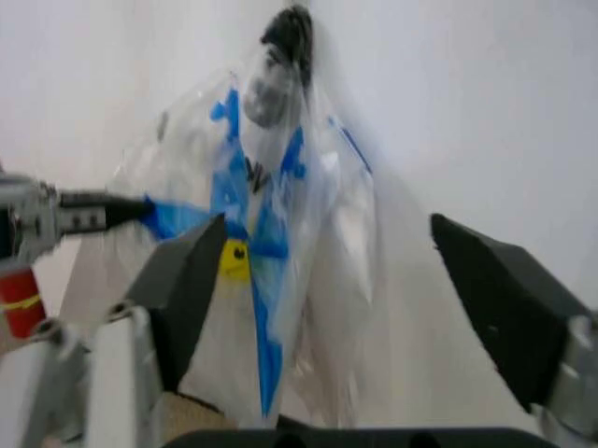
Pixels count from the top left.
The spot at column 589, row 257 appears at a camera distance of 37.5cm.
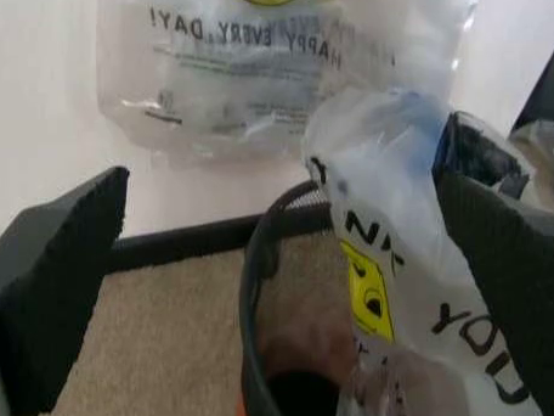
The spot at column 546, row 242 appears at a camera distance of 9.0cm.
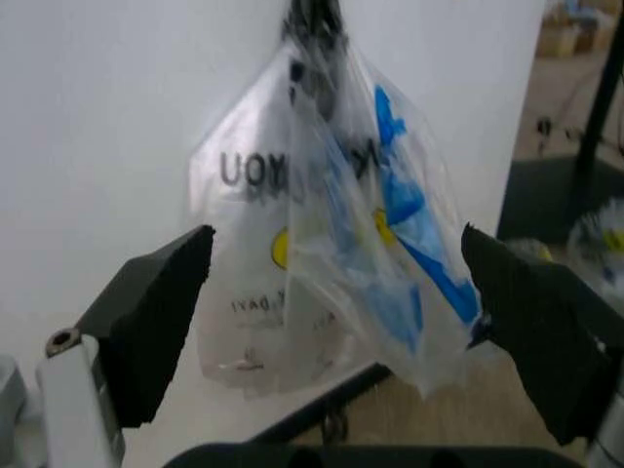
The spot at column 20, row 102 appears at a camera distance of 30.0cm.
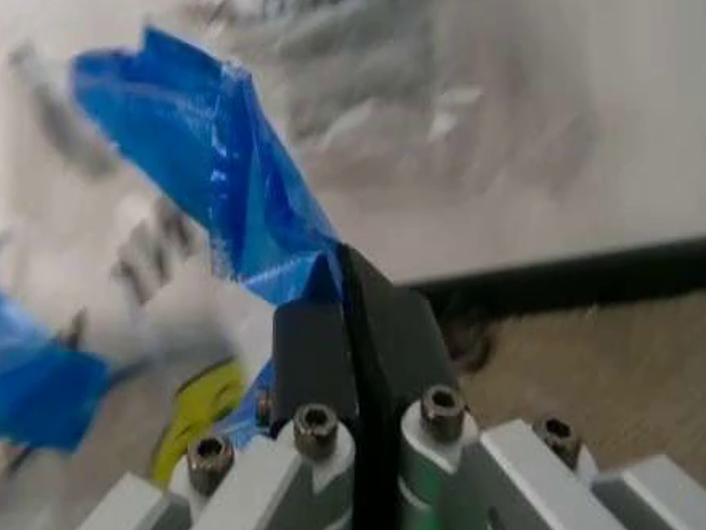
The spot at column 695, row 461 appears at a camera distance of 44.9cm.
